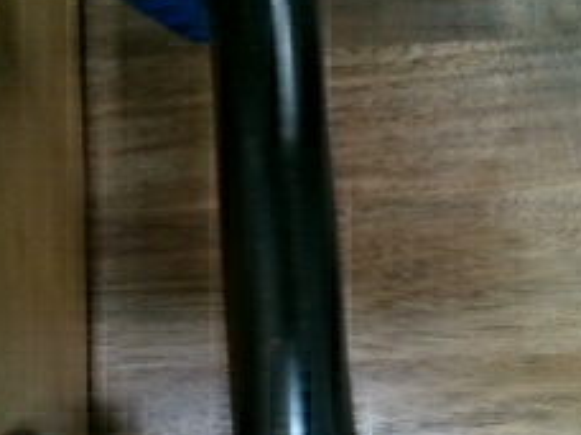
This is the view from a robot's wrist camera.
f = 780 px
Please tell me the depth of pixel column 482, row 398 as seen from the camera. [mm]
203mm
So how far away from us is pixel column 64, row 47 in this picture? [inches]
8.0in
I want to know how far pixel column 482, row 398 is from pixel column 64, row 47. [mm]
140mm
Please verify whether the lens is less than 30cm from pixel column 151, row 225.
yes
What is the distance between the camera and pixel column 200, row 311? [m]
0.203m
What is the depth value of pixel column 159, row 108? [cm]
21.5cm
